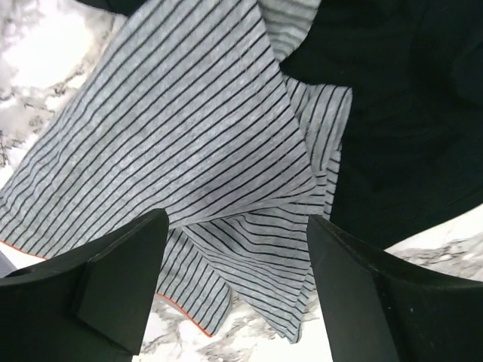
Q: Along the line the hand is pointing, how far ahead of the fingertips does the black fabric garment at (408, 56) lie?
A: Approx. 0.062 metres
Q: Estimate the camera's range to the striped grey cloth at (186, 124).
A: Approx. 0.170 metres
Q: Determine if the striped grey cloth at (186, 124) is positioned left of the end effector.
A: Yes
